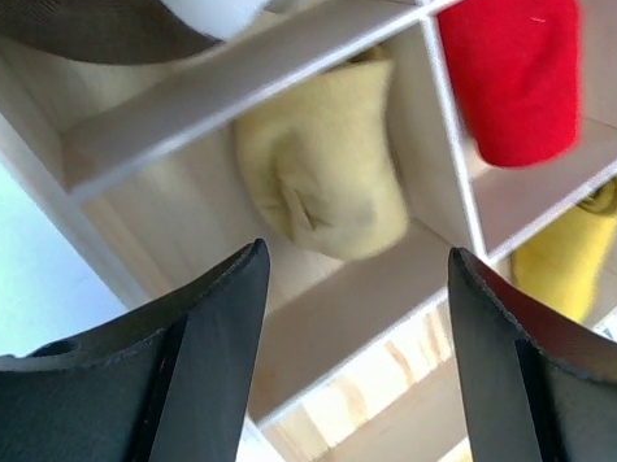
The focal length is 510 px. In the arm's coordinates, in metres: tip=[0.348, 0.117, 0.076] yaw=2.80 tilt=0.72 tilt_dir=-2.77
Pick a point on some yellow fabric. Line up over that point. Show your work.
Yellow fabric: at (314, 158)
Spot straight below the gripper: (299, 205)
Error right in the image: about 0.003 m
Error up in the image: about 0.019 m
Image right, in the arm's axes = (cos(yaw), sin(yaw)) = (cos(2.80), sin(2.80)) = (-0.942, 0.335)
Image up, in the arm's axes = (-sin(yaw), cos(yaw)) = (-0.335, -0.942)
Move = error right * image right + error up * image up = 0.003 * (-0.942, 0.335) + 0.019 * (-0.335, -0.942) = (-0.009, -0.017) m
Target = tip + move = (0.348, 0.117) + (-0.009, -0.017) = (0.339, 0.100) m
Length of the move = sqrt((-0.009)^2 + (-0.017)^2) = 0.019 m
Lined up already (within 0.02 m)? 0.019 < 0.02, so yes
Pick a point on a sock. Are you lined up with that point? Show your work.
Sock: at (511, 36)
Spot straight below the gripper: (299, 205)
Error right in the image: about 0.080 m
Error up in the image: about 0.054 m
Image right, in the arm's axes = (cos(yaw), sin(yaw)) = (cos(2.80), sin(2.80)) = (-0.942, 0.335)
Image up, in the arm's axes = (-sin(yaw), cos(yaw)) = (-0.335, -0.942)
Move = error right * image right + error up * image up = 0.080 * (-0.942, 0.335) + 0.054 * (-0.335, -0.942) = (-0.093, -0.024) m
Target = tip + move = (0.348, 0.117) + (-0.093, -0.024) = (0.255, 0.093) m
Length of the move = sqrt((-0.093)^2 + (-0.024)^2) = 0.096 m
Lined up (within 0.02 m)? 0.096 >= 0.02, so no
